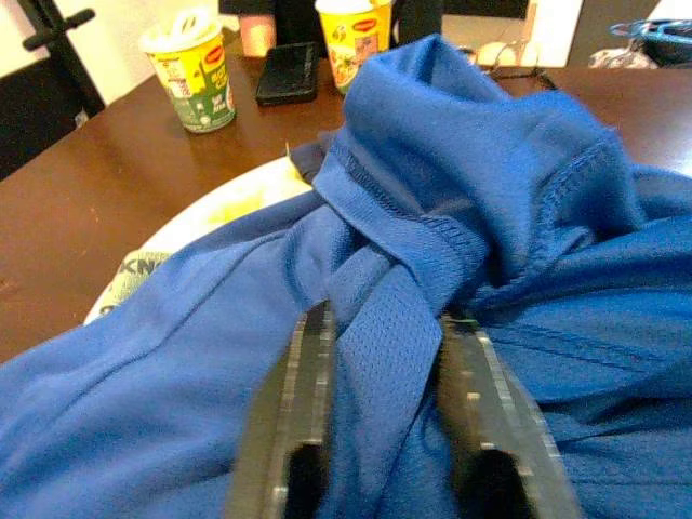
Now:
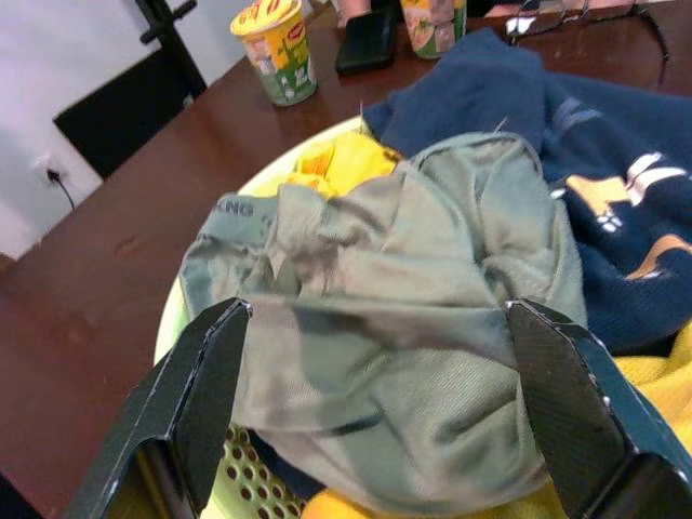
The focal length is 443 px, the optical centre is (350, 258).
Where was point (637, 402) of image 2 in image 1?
on the gripper
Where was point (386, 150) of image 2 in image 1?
hidden
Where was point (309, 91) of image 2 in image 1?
[227, 119]
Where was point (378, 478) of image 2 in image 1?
out of view
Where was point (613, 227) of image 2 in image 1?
moved
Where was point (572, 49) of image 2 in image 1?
hidden
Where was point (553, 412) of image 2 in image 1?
on the gripper
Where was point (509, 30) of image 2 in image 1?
hidden
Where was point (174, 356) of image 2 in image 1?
on the gripper
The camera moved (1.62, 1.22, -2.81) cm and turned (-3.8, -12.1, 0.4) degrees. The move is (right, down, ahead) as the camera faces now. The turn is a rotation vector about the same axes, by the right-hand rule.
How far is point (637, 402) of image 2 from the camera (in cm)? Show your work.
Same point in image 1: it moves with the camera, so can't triangulate
Estimated depth: about 7.1 cm
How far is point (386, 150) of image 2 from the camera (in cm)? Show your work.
Same point in image 1: hidden, so can't triangulate
Estimated depth: about 25.8 cm
